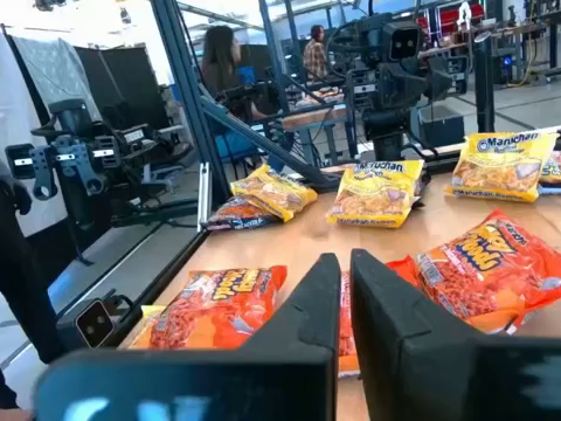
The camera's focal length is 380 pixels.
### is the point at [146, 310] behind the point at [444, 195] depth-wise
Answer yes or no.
No

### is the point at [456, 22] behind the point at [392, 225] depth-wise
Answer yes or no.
Yes

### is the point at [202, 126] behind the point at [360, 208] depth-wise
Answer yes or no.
Yes

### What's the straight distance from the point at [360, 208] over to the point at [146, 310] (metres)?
0.324m

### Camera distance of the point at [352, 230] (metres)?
0.572m

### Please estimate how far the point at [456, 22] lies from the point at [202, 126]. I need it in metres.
4.707m

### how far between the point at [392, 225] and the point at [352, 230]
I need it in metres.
0.062m

